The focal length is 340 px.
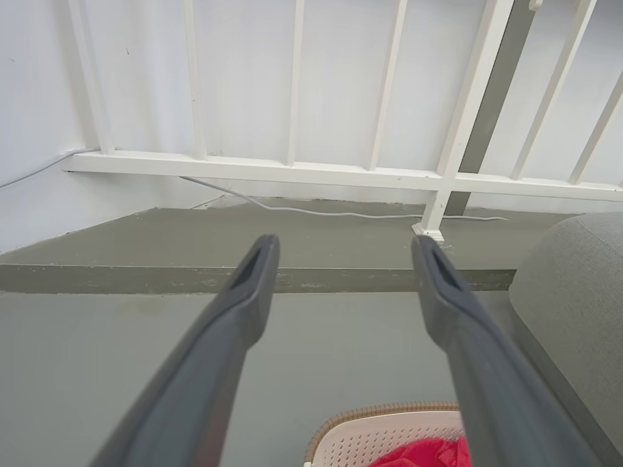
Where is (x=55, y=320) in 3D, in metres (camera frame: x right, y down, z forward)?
(-0.502, 0.171, 0.676)

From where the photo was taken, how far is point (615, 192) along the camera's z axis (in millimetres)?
865

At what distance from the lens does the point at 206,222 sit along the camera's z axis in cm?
87.6

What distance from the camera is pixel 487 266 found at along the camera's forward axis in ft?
2.70

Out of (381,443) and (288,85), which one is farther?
(288,85)

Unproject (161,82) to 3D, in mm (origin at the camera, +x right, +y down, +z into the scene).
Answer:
(-345, -348, 777)

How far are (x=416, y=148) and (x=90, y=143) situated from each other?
2.814ft

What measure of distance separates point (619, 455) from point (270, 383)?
54.0 centimetres

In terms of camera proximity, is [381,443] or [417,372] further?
[417,372]

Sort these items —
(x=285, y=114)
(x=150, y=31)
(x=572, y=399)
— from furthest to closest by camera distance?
(x=285, y=114) → (x=150, y=31) → (x=572, y=399)

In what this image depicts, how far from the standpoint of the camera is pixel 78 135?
2.296 feet

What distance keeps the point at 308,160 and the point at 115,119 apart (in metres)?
0.50

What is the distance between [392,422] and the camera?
428 millimetres

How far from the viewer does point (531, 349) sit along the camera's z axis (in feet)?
2.04

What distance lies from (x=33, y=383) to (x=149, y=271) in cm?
26.1

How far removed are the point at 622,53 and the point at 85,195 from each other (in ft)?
4.59

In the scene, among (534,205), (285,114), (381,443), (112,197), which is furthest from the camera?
(534,205)

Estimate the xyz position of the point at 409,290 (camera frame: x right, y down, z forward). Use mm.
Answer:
(244, 140, 822)

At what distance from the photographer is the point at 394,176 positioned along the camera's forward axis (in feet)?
2.60

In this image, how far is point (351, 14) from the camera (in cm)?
81.9

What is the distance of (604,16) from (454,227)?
653mm

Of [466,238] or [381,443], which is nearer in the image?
[381,443]

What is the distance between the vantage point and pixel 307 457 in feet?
1.22
